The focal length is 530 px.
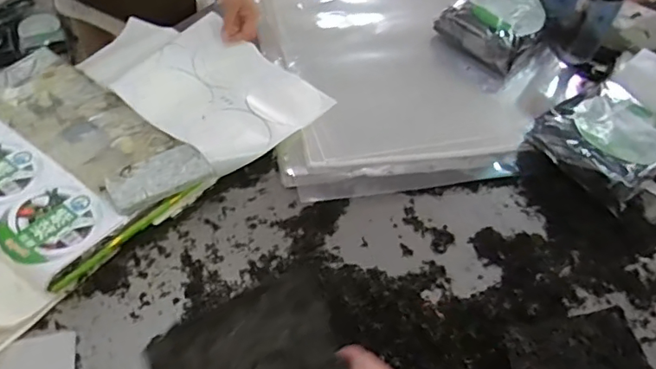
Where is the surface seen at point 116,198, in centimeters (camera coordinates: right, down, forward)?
(-31.7, 2.1, 79.2)

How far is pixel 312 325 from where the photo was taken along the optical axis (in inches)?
21.63

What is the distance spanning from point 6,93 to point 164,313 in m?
0.51

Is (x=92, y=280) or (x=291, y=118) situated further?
(x=291, y=118)

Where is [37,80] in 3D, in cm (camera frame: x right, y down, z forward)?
(-52.5, -18.8, 95.8)

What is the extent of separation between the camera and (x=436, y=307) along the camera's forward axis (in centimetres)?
76.7

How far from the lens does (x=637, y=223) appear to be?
898 millimetres

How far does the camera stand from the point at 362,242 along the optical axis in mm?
832

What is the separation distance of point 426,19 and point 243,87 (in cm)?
41.9

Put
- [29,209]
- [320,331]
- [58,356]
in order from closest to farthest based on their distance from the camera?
[320,331]
[58,356]
[29,209]

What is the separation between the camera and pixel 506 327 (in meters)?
0.74

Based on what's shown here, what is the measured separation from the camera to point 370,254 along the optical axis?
81.5cm

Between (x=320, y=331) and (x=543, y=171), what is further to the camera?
(x=543, y=171)

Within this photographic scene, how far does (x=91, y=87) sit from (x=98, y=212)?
11.38 inches

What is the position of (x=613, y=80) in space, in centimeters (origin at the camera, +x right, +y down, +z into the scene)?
(52.0, -18.9, 98.5)

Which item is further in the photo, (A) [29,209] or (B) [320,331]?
(A) [29,209]

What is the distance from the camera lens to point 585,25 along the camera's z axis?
41.62 inches

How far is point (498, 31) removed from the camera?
1051 millimetres

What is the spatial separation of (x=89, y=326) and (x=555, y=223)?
715mm

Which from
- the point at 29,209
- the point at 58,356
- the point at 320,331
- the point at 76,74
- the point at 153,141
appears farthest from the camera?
the point at 76,74

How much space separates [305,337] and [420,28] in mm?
794

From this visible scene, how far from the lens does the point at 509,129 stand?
3.308ft

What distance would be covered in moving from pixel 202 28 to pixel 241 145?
318mm
